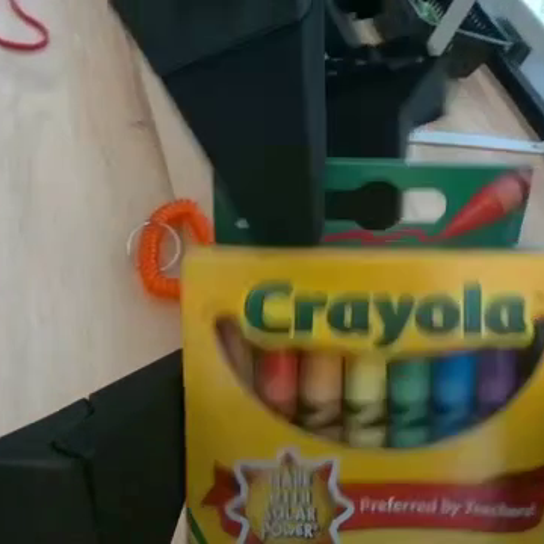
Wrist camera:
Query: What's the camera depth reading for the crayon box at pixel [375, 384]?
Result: Approximately 3.2 inches
